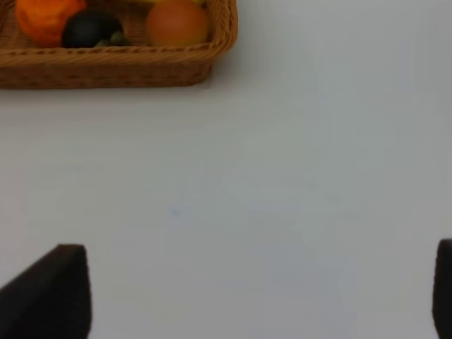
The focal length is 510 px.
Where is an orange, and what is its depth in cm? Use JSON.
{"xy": [177, 21], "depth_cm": 51.2}
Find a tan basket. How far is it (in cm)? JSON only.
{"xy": [8, 61], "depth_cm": 46.6}
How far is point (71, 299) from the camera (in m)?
0.108
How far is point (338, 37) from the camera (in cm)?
60.7
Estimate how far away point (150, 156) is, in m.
0.483
